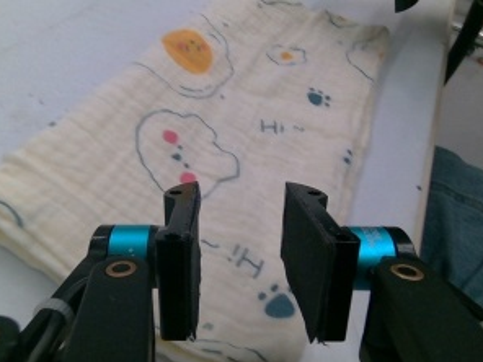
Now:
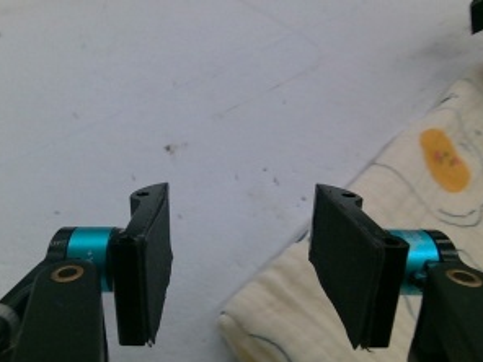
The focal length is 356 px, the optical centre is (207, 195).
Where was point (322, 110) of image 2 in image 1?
[88, 38]
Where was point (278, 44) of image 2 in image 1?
out of view
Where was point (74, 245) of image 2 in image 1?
on the gripper
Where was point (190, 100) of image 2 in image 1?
out of view
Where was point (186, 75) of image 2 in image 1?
out of view
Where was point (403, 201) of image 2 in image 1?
[153, 93]
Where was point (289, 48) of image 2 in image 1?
out of view
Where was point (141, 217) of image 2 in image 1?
on the gripper
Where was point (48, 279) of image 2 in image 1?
on the gripper
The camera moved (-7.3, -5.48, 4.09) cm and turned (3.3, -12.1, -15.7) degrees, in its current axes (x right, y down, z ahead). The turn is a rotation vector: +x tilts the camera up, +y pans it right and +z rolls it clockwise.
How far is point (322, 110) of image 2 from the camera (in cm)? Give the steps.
Match in image 1: (88, 38)
Lens distortion: small
With the camera's turn undone = (88, 38) rotated by (-3.3, 12.1, 15.7) degrees = (209, 52)
Parallax in x = 209 − 322 = -113 px
Pixels from centre = 209 − 207 = 2 px
Depth = (focal length × move right − pixels from centre × move ahead) ÷ parallax = (356 × (-7.3) − 2 × 4.09) ÷ (-113) = (-2598.8 − 8.18) ÷ (-113) = -2606.98 ÷ (-113) = 23.1 cm
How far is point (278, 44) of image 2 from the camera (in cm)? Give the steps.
Match in image 1: out of view, so can't triangulate
Depth ≈ 27.4 cm
